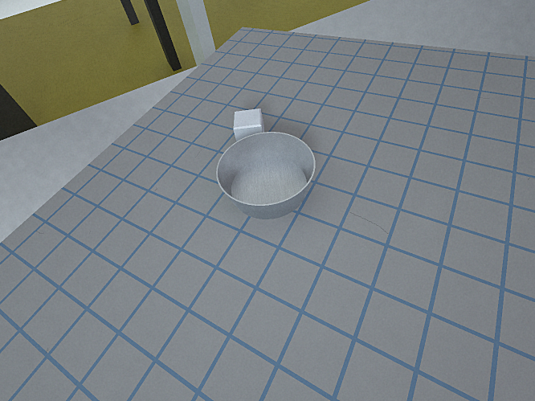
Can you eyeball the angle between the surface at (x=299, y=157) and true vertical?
14°
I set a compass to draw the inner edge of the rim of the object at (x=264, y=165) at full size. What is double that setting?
0.081 meters
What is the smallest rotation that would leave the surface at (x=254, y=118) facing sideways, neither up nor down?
90°
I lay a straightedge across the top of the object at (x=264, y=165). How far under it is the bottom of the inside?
0.027 meters
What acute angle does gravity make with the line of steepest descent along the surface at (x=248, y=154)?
14°
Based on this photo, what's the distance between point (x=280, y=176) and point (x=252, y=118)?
0.066 meters
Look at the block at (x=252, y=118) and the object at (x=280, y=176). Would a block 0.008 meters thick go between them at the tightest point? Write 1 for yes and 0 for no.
1
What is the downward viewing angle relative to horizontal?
53°
